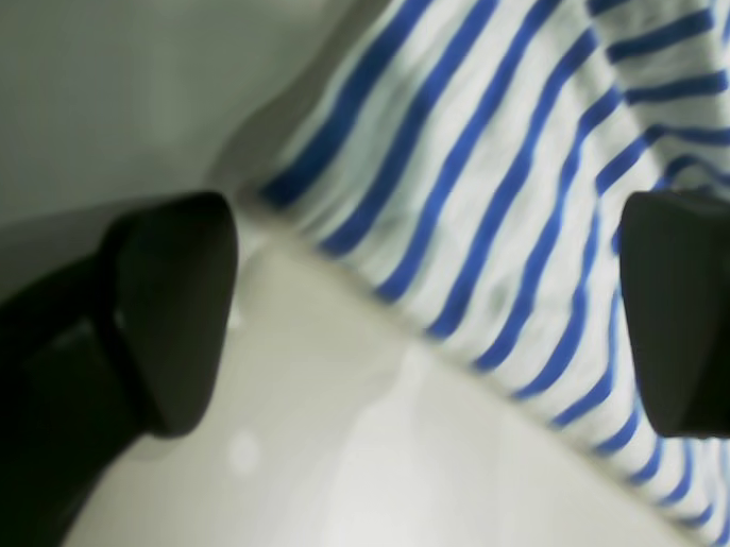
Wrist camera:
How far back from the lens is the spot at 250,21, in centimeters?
about 11.7 centimetres
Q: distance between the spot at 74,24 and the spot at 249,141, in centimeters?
about 3.4 centimetres
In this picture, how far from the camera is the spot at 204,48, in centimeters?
about 11.3 centimetres
